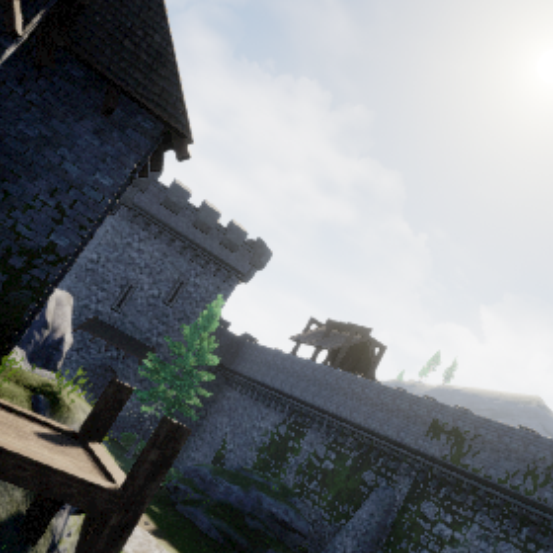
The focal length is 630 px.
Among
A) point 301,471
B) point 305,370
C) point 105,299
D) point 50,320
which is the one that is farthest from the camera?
point 105,299

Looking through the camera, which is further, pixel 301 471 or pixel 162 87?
pixel 301 471

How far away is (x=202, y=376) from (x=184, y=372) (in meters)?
1.54

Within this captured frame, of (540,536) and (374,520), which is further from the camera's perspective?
(374,520)

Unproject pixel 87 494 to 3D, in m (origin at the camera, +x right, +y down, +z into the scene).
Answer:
(-2.21, 2.69, 8.53)

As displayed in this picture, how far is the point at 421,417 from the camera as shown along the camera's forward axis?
31178 millimetres

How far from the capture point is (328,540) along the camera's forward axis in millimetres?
32771

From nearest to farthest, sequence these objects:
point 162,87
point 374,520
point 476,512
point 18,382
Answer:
1. point 18,382
2. point 162,87
3. point 476,512
4. point 374,520

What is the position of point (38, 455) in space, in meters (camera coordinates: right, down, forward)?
(-2.78, 2.18, 8.57)

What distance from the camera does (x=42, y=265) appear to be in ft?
44.7

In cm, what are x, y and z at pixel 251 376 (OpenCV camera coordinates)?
(-139, 738, 4841)

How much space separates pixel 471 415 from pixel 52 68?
75.4 feet

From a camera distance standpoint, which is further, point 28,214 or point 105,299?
point 105,299

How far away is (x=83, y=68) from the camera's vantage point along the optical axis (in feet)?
45.0

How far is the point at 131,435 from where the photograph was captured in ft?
142

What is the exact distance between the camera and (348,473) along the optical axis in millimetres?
34297

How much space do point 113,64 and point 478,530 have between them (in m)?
22.4

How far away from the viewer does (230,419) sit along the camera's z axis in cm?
4847

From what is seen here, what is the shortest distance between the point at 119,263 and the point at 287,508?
2229 centimetres

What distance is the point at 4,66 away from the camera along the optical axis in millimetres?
13162

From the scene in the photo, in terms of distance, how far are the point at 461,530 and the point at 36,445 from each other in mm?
21831

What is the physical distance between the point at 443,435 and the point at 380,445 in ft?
15.6

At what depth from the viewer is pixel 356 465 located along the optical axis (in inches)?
1343
